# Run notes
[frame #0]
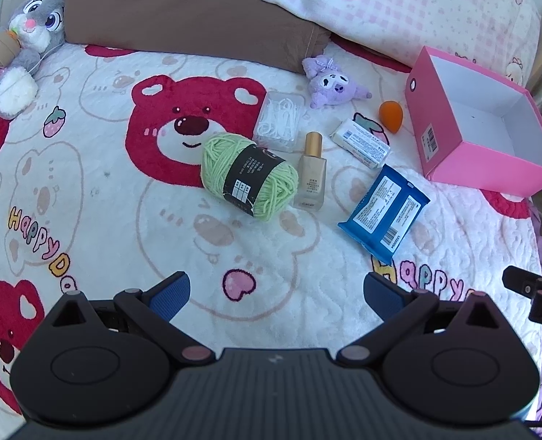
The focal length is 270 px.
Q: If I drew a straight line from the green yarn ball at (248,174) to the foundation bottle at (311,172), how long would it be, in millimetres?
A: About 89mm.
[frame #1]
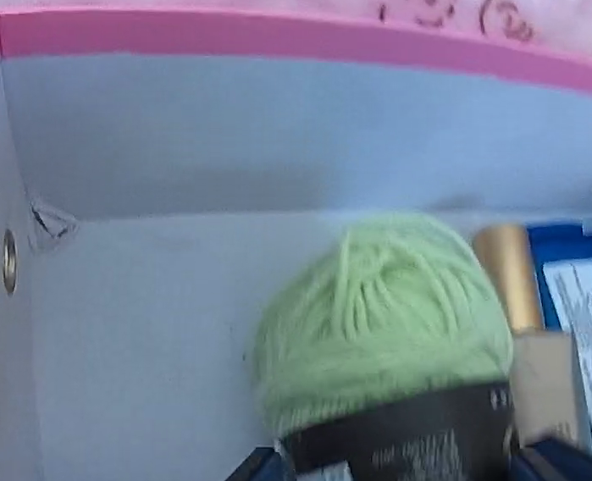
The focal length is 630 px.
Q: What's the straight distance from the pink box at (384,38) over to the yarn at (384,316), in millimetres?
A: About 70mm.
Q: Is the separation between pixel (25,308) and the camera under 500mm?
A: Yes.
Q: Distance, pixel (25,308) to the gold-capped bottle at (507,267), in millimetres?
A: About 175mm.
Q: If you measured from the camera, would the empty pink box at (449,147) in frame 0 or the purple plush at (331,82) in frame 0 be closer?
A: The empty pink box.
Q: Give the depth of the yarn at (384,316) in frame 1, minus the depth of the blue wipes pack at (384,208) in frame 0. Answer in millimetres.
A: -179mm.
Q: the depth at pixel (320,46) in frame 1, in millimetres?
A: About 154mm.
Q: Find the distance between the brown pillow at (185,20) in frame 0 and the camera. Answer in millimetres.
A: About 378mm.
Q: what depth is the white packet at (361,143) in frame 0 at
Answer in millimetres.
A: About 362mm.
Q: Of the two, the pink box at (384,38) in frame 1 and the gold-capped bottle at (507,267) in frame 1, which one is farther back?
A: The gold-capped bottle.
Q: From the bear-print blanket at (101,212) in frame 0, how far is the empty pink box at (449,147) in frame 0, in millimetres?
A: About 481mm.
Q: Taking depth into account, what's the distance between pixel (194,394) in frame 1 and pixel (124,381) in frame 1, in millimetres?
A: About 24mm.
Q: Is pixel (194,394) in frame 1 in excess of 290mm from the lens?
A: No.
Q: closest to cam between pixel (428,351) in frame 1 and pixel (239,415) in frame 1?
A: Pixel (428,351) in frame 1.
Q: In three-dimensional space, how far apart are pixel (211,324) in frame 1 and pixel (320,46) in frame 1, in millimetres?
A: About 108mm.
